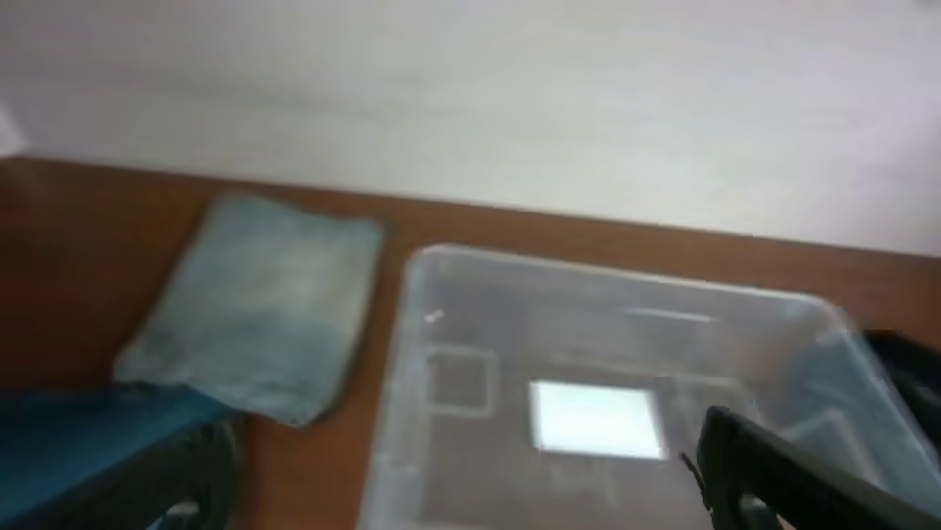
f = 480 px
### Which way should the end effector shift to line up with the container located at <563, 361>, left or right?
For the container located at <563, 361>, it's right.

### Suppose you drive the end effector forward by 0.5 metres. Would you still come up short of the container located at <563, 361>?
No.

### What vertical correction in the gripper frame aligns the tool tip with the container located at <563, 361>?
It's 0.238 metres down.

